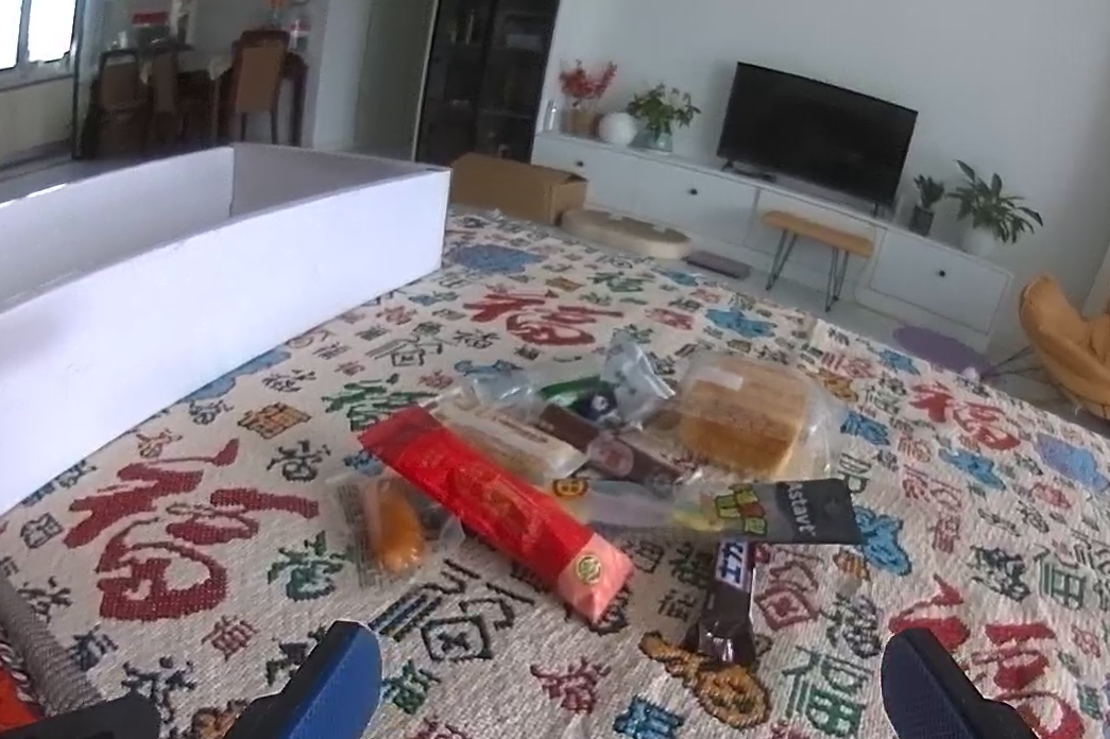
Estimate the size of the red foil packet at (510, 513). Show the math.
Actual size ≈ 13.0 cm
Endpoints: (385, 419), (616, 594)
Size in the image = sqrt((616 - 385)^2 + (594 - 419)^2) = 290 px
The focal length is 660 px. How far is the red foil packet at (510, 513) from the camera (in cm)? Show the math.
Distance from the camera = focal length * actual size / size in the image = 660 * 13.0 / 290 = 29.6 cm
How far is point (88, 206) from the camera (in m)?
0.440
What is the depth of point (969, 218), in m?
2.505
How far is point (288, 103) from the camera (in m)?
3.575
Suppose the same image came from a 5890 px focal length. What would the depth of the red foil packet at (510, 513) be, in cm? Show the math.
Distance from the camera = focal length * actual size / size in the image = 5890 * 13.0 / 290 = 264.0 cm
